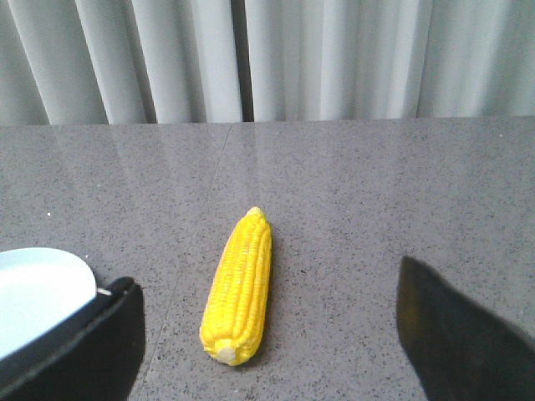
Prompt: Ignoring left-right and up-down, how far ahead of the fingers along the gripper's axis is the plate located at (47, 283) in inches? Just the number.
Response: 10.0

Prompt: Is the plate further left than the gripper is? (yes/no)
Response: Yes

Prompt: In a straight line, how far is the corn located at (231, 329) from the fingertips in inches? Just the number.
Response: 8.0

